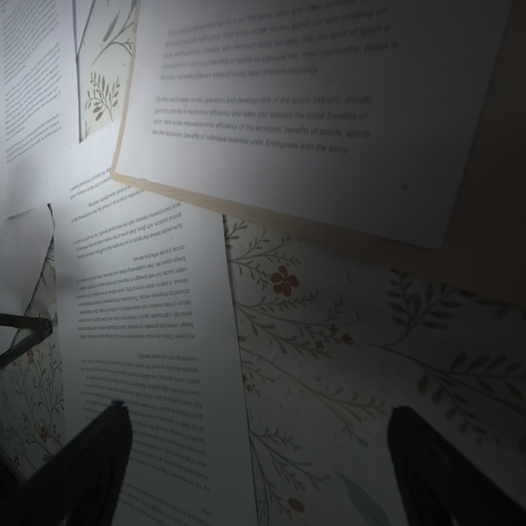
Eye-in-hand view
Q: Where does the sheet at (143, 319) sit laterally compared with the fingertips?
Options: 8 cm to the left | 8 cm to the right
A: 8 cm to the left
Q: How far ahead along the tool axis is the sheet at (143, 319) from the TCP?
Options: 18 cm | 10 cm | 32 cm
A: 10 cm
